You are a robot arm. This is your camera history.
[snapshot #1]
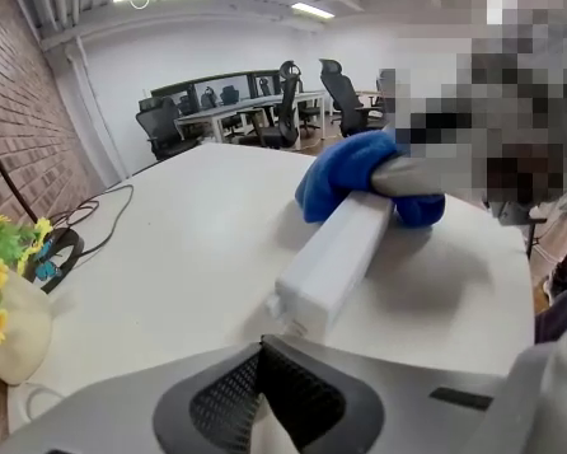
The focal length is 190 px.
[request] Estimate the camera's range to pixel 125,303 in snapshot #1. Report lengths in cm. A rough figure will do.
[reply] 14 cm.
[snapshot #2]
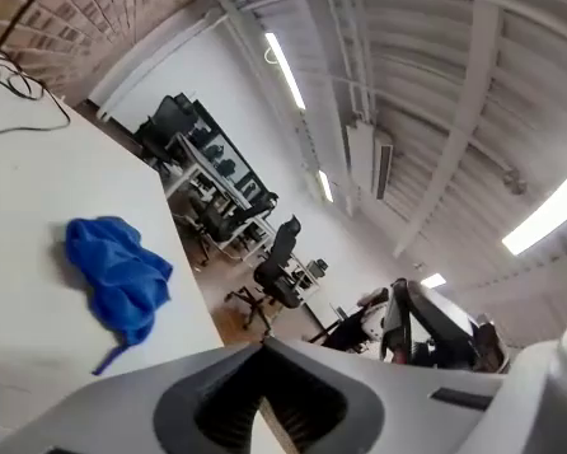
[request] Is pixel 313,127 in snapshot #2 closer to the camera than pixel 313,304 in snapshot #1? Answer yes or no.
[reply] No.
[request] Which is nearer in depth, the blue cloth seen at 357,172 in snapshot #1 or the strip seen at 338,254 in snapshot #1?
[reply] The strip.
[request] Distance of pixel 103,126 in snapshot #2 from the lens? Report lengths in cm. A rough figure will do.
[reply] 194 cm.
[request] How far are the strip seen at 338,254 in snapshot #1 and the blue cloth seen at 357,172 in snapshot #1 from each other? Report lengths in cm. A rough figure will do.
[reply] 7 cm.
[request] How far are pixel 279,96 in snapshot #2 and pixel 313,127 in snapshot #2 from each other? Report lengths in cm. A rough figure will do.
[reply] 93 cm.
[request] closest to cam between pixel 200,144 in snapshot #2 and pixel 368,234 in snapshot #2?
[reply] Pixel 200,144 in snapshot #2.
